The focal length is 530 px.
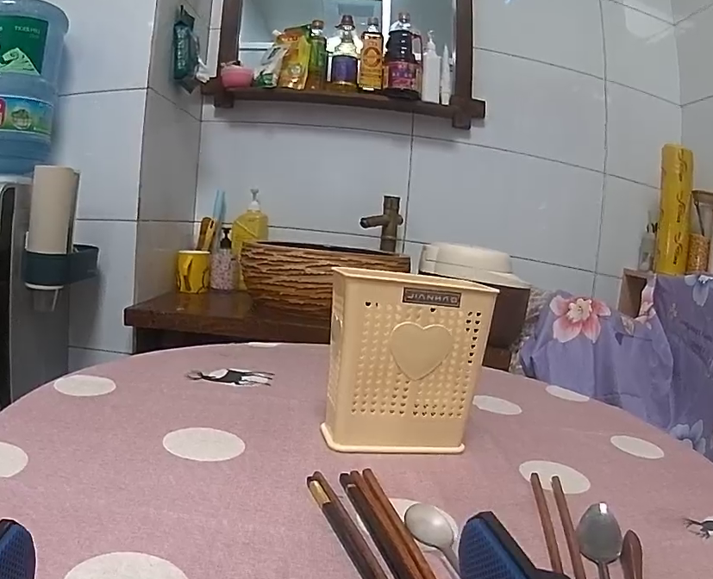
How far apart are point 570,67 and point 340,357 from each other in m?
1.399

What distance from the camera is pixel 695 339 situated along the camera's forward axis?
1058mm

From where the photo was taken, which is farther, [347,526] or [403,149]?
[403,149]

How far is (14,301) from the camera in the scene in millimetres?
836

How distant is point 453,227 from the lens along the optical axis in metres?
1.470

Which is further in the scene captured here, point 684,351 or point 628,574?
point 684,351

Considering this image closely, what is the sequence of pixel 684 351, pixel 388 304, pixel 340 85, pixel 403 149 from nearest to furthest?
1. pixel 388 304
2. pixel 684 351
3. pixel 340 85
4. pixel 403 149

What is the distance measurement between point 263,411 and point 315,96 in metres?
1.049

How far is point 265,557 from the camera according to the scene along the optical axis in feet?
0.909

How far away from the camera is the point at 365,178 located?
145.4 centimetres

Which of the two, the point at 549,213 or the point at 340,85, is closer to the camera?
the point at 340,85

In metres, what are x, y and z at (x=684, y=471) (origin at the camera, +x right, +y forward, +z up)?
(0.376, 0.482, -0.178)

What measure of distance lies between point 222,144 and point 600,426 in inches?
48.01

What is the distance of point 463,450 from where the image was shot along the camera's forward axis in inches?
18.86

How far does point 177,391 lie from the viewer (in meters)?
0.549

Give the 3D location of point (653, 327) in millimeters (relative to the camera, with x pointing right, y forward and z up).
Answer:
(741, 1162, -64)

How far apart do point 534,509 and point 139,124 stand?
1.037 meters

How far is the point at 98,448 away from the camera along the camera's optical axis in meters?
0.378

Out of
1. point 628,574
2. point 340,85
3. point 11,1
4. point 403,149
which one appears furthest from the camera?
point 403,149

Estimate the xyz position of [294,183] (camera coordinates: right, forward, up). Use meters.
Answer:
(-0.165, 1.451, 0.295)

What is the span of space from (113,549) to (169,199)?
3.637 ft

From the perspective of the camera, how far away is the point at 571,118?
1.437m

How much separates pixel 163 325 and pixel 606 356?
902mm
